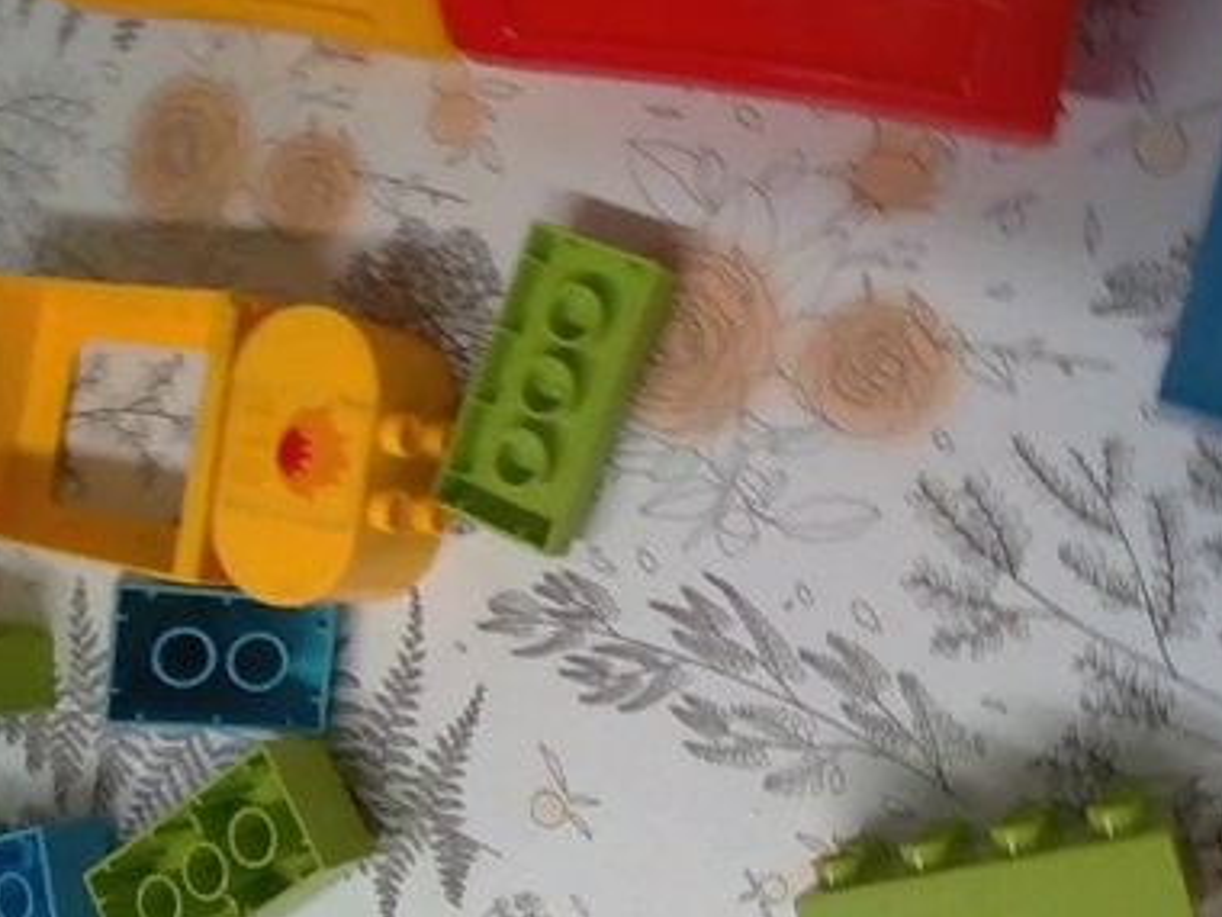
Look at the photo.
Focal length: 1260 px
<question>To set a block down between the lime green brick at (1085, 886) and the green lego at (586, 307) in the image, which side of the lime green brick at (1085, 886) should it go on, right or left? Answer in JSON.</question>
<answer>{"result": "left"}</answer>
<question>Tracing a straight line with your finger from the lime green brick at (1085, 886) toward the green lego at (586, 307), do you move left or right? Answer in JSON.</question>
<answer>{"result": "left"}</answer>
